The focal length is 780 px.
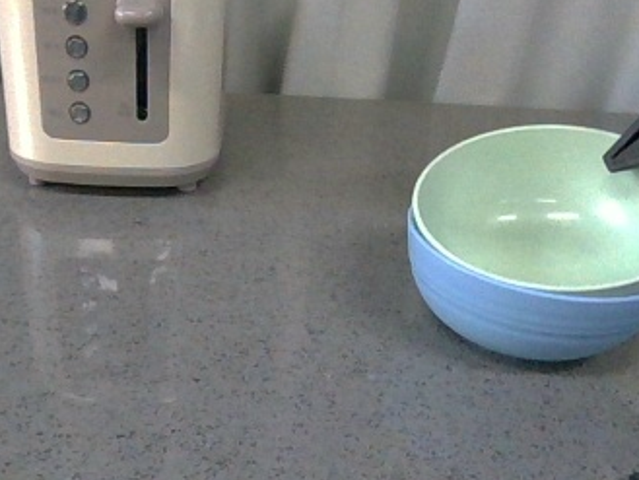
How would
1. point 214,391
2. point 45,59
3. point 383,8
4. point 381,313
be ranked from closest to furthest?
1. point 214,391
2. point 381,313
3. point 45,59
4. point 383,8

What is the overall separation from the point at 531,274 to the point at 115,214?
0.265m

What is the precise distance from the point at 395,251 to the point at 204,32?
18.3 cm

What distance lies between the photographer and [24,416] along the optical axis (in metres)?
0.323

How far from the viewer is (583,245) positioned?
453 millimetres

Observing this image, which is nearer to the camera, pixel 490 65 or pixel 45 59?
pixel 45 59

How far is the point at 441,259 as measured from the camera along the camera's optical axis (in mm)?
374

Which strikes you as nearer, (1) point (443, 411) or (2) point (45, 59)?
(1) point (443, 411)

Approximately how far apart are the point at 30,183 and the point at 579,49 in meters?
0.558

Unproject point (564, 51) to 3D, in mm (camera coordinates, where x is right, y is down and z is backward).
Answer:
(235, -181, -824)

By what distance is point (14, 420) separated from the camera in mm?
321

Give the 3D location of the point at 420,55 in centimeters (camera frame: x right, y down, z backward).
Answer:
(9.7, -18.1, -82.2)

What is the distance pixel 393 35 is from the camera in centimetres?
80.0

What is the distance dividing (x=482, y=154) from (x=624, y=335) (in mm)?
125

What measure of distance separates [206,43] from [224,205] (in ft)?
0.358

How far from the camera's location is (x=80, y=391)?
34.5cm

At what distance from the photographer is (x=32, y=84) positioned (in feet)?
1.625

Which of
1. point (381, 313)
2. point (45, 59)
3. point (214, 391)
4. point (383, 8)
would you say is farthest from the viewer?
point (383, 8)

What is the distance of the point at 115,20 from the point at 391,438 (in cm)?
29.7

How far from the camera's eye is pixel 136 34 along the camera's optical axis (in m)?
0.489

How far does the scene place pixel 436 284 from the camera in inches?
15.31

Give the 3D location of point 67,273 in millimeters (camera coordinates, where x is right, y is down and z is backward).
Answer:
(-148, 19, -441)

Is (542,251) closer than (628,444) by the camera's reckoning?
No
